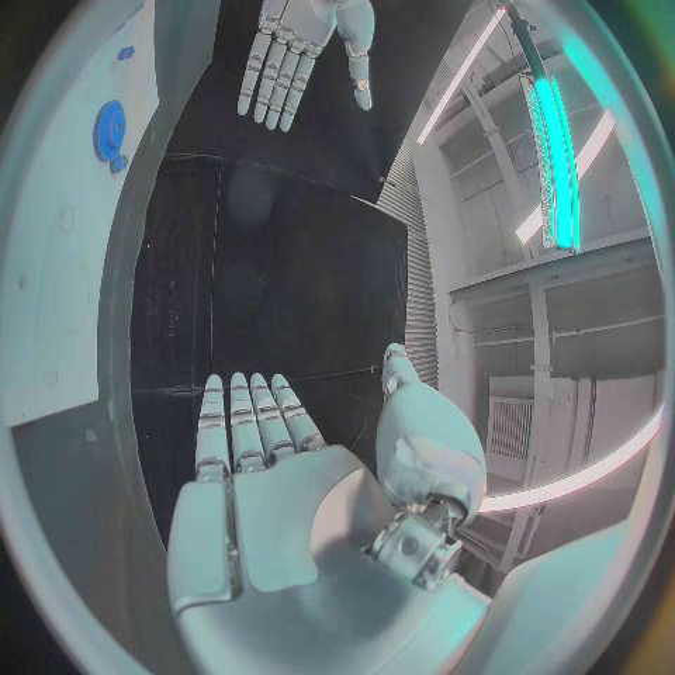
Please report the distance between the lens and the surface at (x=384, y=207). 1152 mm
Figure out whether the surface at (x=184, y=256) or the surface at (x=332, y=418) is nearer the camera. the surface at (x=184, y=256)
Verify: the surface at (x=260, y=284) has smaller depth from the camera than the surface at (x=442, y=161). Yes or no? yes
distance camera the surface at (x=191, y=229) 631 mm
Find the depth of the surface at (x=305, y=348). 880 mm
